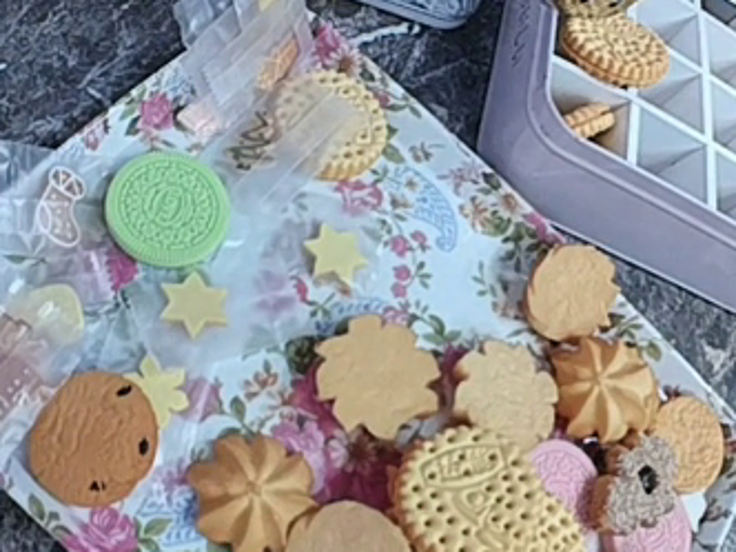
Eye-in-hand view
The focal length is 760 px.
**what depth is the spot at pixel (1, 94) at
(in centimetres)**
~26.3 cm.

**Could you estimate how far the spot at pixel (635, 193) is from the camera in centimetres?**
~29.6 cm.

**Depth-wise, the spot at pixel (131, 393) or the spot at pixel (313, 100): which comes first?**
The spot at pixel (131, 393).

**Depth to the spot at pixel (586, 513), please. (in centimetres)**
~26.6 cm.

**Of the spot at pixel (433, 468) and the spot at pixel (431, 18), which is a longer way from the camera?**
The spot at pixel (431, 18).

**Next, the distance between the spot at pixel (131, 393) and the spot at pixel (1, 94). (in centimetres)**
~13.0 cm.

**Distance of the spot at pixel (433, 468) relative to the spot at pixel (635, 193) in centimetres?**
~14.3 cm.

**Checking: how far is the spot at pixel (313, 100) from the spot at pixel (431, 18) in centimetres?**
~9.1 cm.

